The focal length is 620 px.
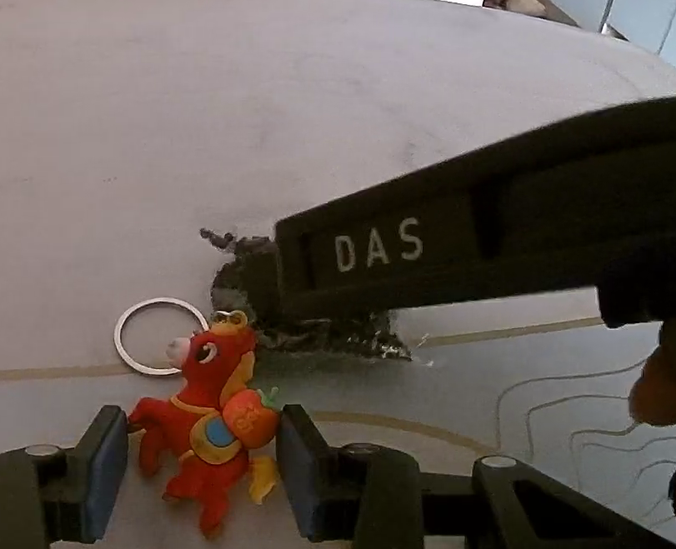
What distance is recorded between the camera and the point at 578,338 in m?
0.22

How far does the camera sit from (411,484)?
0.307ft

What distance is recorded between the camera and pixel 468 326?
0.703 ft

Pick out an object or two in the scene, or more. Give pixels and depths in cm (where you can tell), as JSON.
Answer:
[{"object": "red toy horse keychain", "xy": [208, 438], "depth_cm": 14.1}, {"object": "metal ring", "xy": [160, 338]}, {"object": "white table", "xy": [58, 134], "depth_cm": 24.4}]

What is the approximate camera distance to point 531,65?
1.252ft

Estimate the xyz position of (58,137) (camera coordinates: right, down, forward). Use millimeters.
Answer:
(-117, -59, 243)

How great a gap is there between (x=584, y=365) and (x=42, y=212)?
0.21 metres

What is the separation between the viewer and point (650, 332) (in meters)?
0.24

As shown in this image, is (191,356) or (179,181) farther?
(179,181)

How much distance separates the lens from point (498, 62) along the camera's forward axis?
0.37 meters

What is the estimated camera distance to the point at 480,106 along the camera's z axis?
328 mm

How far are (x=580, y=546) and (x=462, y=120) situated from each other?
0.878 ft

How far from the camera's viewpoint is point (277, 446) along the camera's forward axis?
14.4 centimetres

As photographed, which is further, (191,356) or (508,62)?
(508,62)

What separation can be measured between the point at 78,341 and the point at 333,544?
9.7 cm

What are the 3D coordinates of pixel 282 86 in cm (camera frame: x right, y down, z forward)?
(-2.6, -9.3, 30.0)

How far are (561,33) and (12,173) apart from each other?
40.1 centimetres

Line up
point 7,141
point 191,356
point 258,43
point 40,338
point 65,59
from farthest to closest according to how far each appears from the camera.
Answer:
point 258,43
point 65,59
point 7,141
point 40,338
point 191,356
